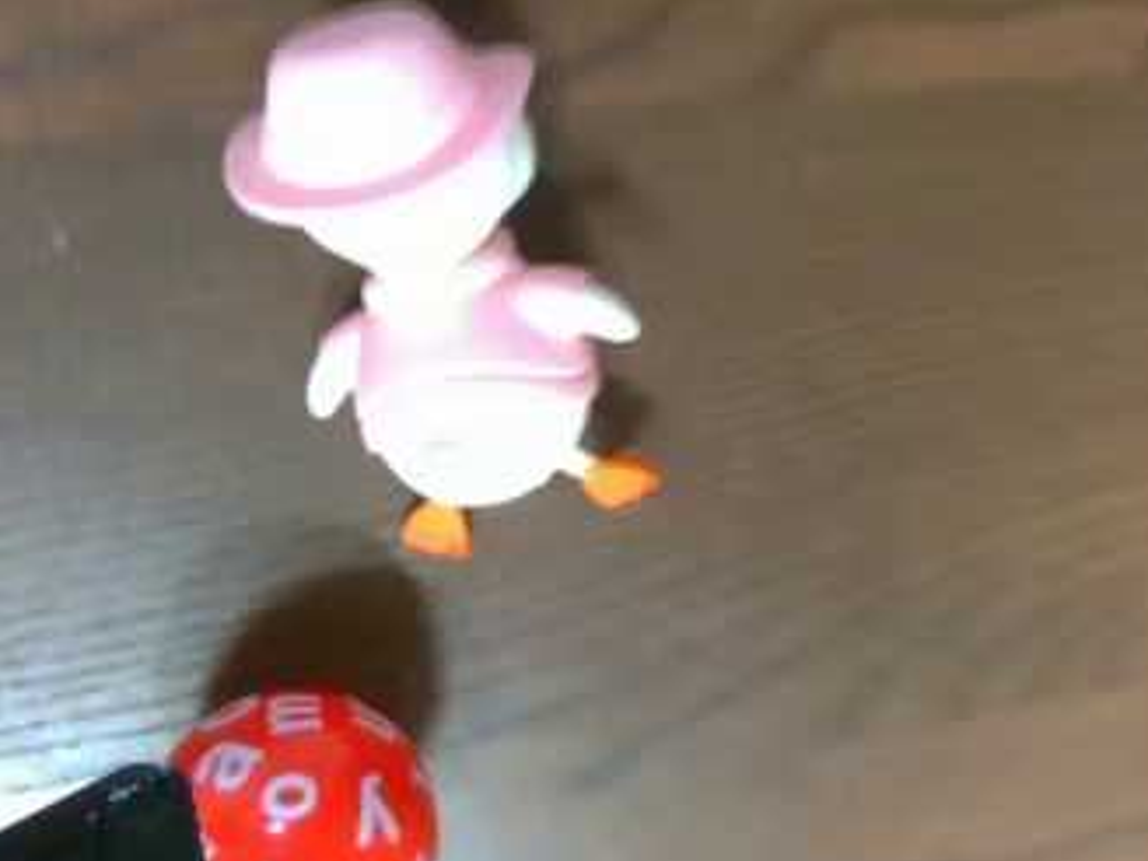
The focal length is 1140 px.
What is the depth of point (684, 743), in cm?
30.8
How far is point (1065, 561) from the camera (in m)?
0.329
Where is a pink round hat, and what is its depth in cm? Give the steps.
Position in the image: (390, 106)
Edges: (233, 138), (531, 61)
Size in the image = sqrt((531 - 233)**2 + (138 - 61)**2) = 308 px
Physical size ~ 6.2 cm
Depth = focal length * physical size / size in the image = 1140 * 6.2 / 308 = 22.9 cm
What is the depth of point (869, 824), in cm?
32.9
